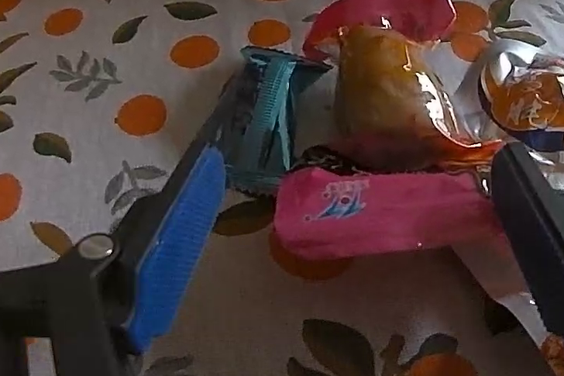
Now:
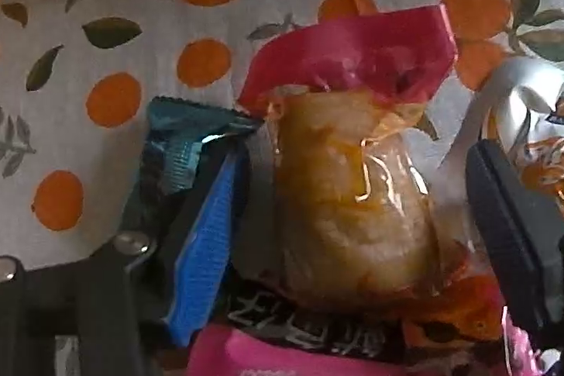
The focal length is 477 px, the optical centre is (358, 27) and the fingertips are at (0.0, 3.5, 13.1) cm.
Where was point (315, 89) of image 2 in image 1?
[367, 25]
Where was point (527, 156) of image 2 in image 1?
[513, 81]
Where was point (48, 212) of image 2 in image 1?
[131, 122]
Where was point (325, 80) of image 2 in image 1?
[373, 26]
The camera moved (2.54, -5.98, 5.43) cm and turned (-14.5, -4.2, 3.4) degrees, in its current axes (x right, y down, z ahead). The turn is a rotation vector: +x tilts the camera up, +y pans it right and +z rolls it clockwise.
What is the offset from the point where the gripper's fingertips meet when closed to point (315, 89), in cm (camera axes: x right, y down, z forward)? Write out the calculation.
Same point in image 1: (367, 25)
Lens distortion: small
Corrected for the turn = (367, 25) rotated by (14.5, 4.2, -3.4) degrees = (399, -100)
Parallax in y = -100 - 89 = -189 px
Pixels from centre = -100 - 27 = -127 px
Depth = (focal length * move down - pixels from centre * move ahead) / parallax = (477 * (-5.98) - (-127) * 5.43) / (-189) = (-2852.46 - (-689.61)) / (-189) = -2162.85 / (-189) = 11.4 cm
Right of the camera = (x - centre x) * depth / focal length = (315 - 358) * 11.4 / 477 = -1.0 cm
Down from the camera = (y - centre y) * depth / focal length = (89 - 27) * 11.4 / 477 = 1.5 cm
Offset = (right, down, depth) - fingertips = (-1.0, 1.5, 11.4) - (0.0, 3.5, 13.1) = (-1.0, -2.0, -1.7) cm
Between the fingers? no
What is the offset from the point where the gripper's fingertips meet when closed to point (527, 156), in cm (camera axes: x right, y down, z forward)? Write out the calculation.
Same point in image 1: (513, 81)
Lens distortion: large, but it mostly cancels out here
Corrected for the turn = (513, 81) rotated by (14.5, 4.2, -3.4) degrees = (553, -51)
Parallax in y = -51 - 156 = -207 px
Pixels from centre = -51 - 27 = -78 px
Depth = (focal length * move down - pixels from centre * move ahead) / parallax = (477 * (-5.98) - (-78) * 5.43) / (-207) = (-2852.46 - (-423.54)) / (-207) = -2428.92 / (-207) = 11.7 cm
Right of the camera ~ 4.4 cm
Down from the camera ~ 3.4 cm
Offset = (right, down, depth) - fingertips = (4.4, 3.4, 11.7) - (0.0, 3.5, 13.1) = (4.4, -0.1, -1.4) cm
Between the fingers? maybe
